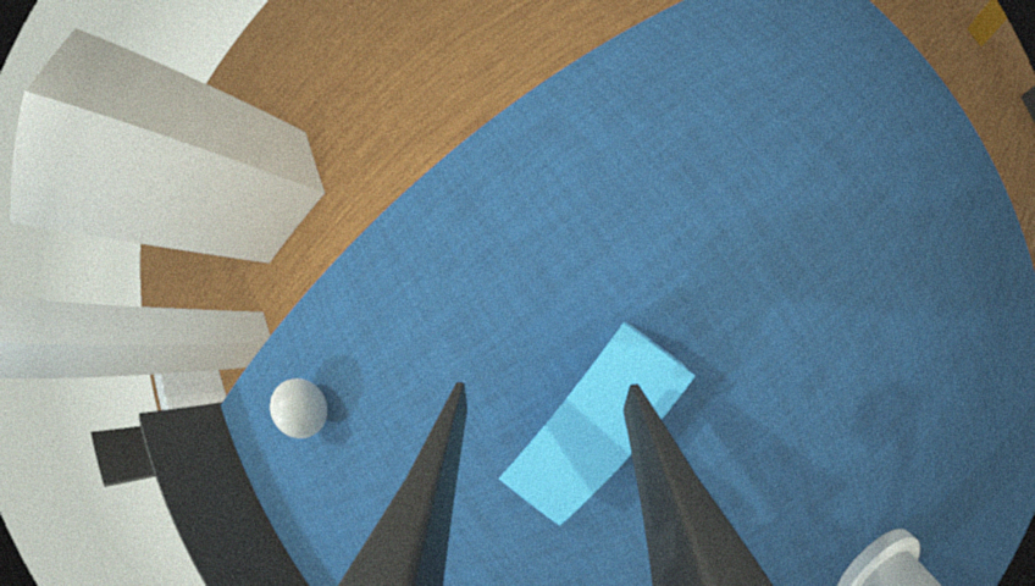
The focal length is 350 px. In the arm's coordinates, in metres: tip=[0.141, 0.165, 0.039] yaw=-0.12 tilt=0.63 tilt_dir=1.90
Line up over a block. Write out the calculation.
Block: pixel (595, 425)
Spot straight below the gripper: (578, 367)
Gap right in the image ~ 0.018 m
Gap up in the image ~ -0.020 m
Image right, in the arm's axes = (cos(yaw), sin(yaw)) = (cos(-0.12), sin(-0.12)) = (0.993, -0.120)
Image up, in the arm's axes = (-sin(yaw), cos(yaw)) = (0.120, 0.993)
Move = gap right * image right + gap up * image up = 0.018 * (0.993, -0.120) + (-0.020) * (0.120, 0.993) = (0.015, -0.022) m
Goal = tip + move = (0.141, 0.165) + (0.015, -0.022) = (0.156, 0.143) m
Length of the move = sqrt(0.015**2 + (-0.022)**2) = 0.027 m
Lined up already (within 0.02 m)? 0.027 >= 0.02, so no
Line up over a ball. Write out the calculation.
Ball: pixel (298, 408)
Spot straight below the gripper: (578, 367)
Gap right in the image ~ -0.221 m
Gap up in the image ~ -0.053 m
Image right, in the arm's axes = (cos(yaw), sin(yaw)) = (cos(-0.12), sin(-0.12)) = (0.993, -0.120)
Image up, in the arm's axes = (-sin(yaw), cos(yaw)) = (0.120, 0.993)
Move = gap right * image right + gap up * image up = -0.221 * (0.993, -0.120) + (-0.053) * (0.120, 0.993) = (-0.226, -0.026) m
Goal = tip + move = (0.141, 0.165) + (-0.226, -0.026) = (-0.085, 0.139) m
Length of the move = sqrt((-0.226)**2 + (-0.026)**2) = 0.227 m
Lined up already (within 0.02 m)? 0.227 >= 0.02, so no
